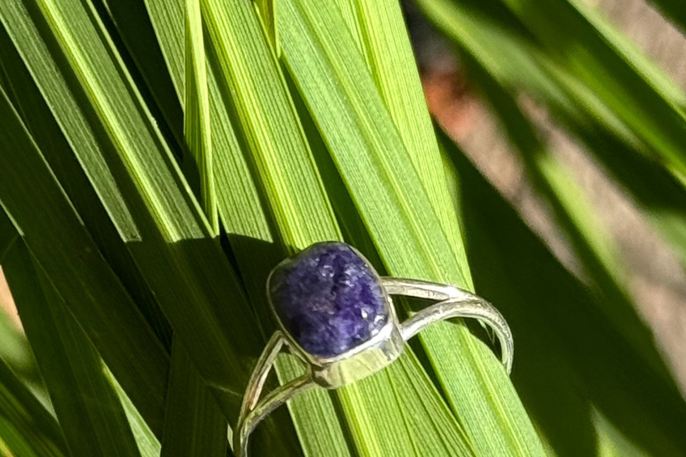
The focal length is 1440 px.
Operator: From where this photo was taken, how far away is the purple gemstone located at [327, 299]? Answer in cm.
Robot: about 10.0 centimeters
Operator: how far away is the ring located at [345, 329] from the camera in this shot
Answer in cm.
Robot: about 10.1 centimeters
